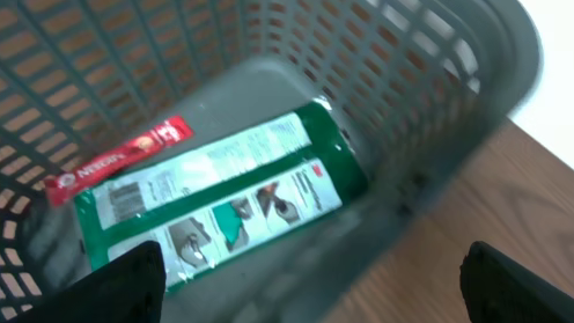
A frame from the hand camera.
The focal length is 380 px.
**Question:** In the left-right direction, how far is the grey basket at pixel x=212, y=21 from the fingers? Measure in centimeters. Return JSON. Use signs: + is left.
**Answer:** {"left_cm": 11.3}

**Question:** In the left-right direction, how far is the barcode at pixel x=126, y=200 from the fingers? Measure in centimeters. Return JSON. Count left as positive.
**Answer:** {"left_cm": 20.4}

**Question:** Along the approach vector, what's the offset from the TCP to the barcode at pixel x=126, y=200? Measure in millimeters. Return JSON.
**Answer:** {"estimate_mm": 256}

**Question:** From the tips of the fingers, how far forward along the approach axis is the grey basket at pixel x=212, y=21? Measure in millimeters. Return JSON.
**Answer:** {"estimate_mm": 348}

